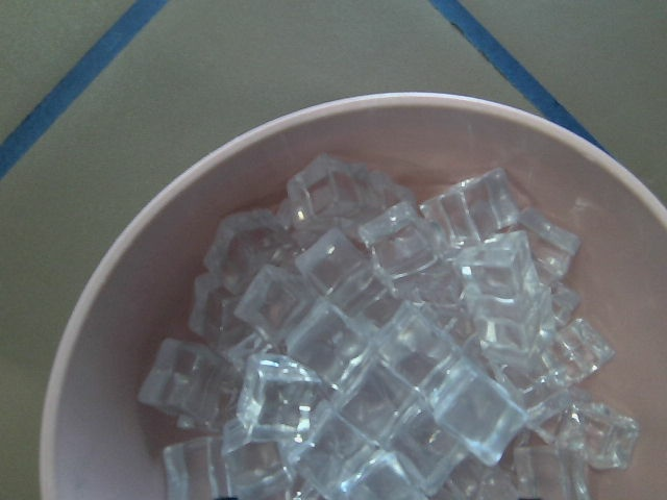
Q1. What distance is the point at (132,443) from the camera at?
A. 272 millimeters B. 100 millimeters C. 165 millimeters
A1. C. 165 millimeters

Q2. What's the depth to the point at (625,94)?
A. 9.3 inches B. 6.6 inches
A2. A. 9.3 inches

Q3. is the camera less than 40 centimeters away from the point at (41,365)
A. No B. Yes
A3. B. Yes

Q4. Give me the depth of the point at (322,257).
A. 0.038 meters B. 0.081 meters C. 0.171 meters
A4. C. 0.171 meters

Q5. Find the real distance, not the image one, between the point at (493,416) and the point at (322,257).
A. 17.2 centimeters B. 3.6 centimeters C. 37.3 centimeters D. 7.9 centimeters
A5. D. 7.9 centimeters

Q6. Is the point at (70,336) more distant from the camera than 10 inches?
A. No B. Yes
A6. A. No

